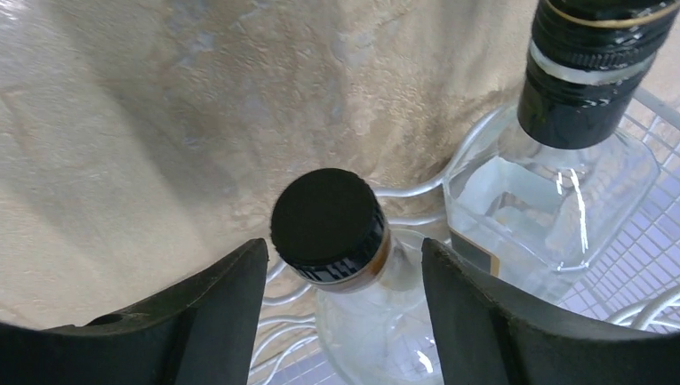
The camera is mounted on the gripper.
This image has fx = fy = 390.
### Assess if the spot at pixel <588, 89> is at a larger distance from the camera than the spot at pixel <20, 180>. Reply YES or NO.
NO

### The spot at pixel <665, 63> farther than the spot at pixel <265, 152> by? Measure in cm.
The spot at pixel <665, 63> sits 8.1 centimeters further back.

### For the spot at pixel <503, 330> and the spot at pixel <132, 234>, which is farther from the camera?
That's the spot at pixel <132, 234>.

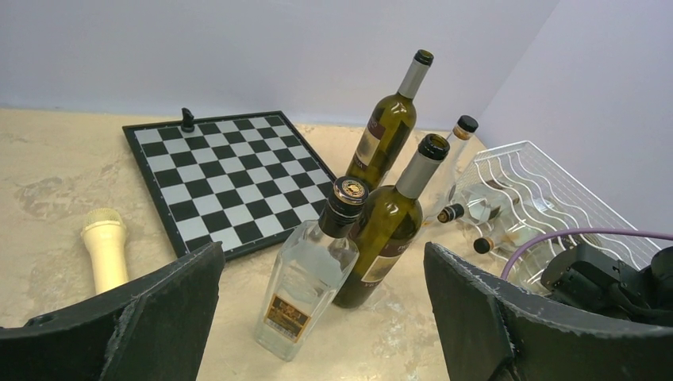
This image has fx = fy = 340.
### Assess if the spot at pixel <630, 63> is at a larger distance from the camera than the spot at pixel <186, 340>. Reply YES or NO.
YES

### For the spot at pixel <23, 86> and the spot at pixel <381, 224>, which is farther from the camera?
That's the spot at pixel <23, 86>.

